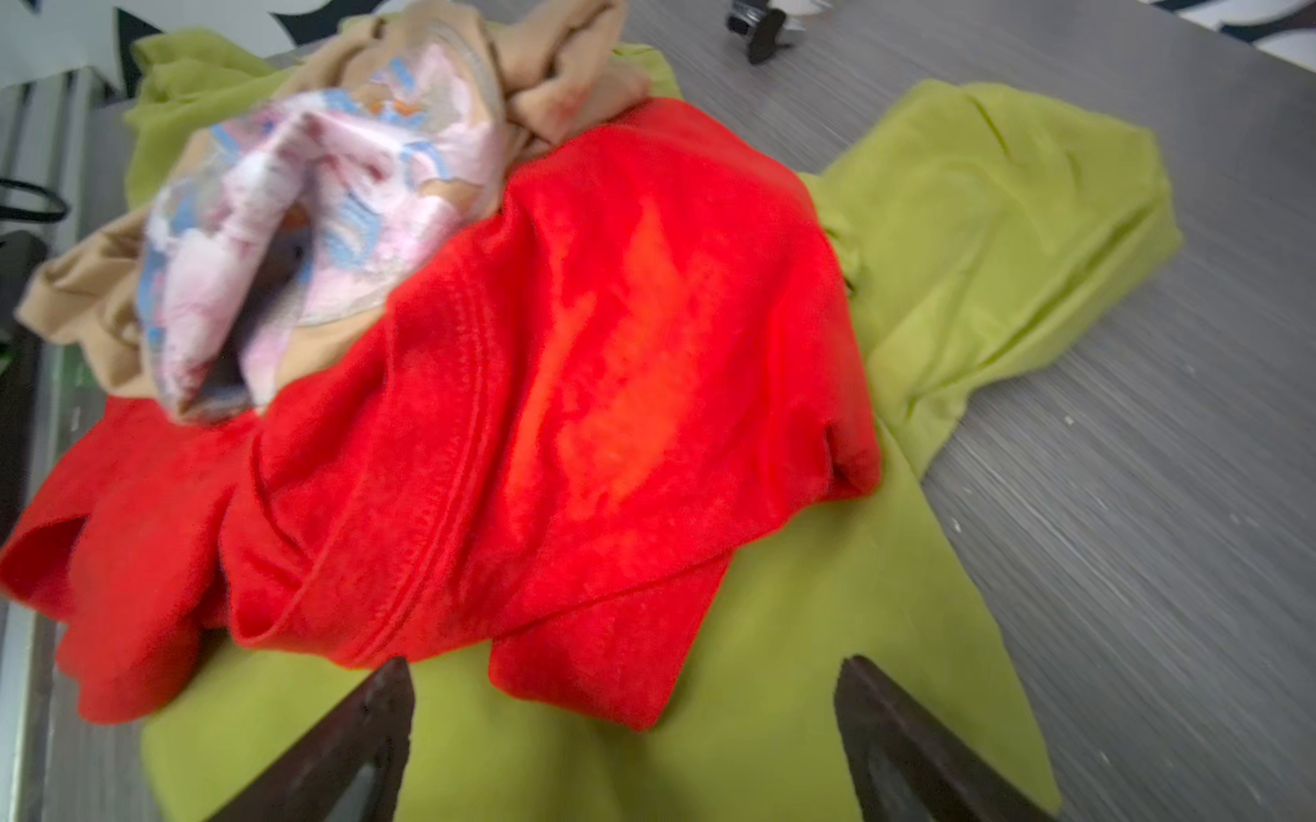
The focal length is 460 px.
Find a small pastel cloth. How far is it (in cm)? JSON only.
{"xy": [335, 186], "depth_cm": 13.8}
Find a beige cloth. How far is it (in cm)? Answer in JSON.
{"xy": [545, 61], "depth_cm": 14.5}
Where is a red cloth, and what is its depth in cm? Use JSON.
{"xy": [596, 403], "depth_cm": 12.8}
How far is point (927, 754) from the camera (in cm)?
7.4
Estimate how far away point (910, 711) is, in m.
0.079
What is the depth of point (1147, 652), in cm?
14.6
